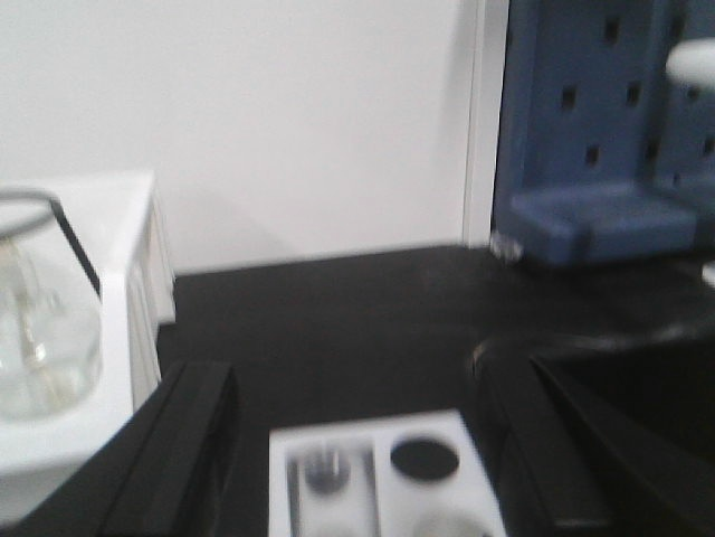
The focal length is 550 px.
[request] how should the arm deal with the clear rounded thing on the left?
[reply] Grip it gently and move slowly, since it looks like it could be glass.
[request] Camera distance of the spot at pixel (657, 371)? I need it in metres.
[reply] approx. 0.421 m
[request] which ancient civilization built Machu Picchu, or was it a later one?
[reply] It was built by the Inca in the 15th century, so it isn't really ancient.
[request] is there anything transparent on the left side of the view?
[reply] Yes, a clear rounded vessel
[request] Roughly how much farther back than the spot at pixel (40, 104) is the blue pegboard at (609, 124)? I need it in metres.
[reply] approx. 0.086 m
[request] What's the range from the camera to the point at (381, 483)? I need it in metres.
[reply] approx. 0.175 m
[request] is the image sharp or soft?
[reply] Soft and blurry overall
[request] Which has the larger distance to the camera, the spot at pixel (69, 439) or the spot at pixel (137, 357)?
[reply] the spot at pixel (137, 357)
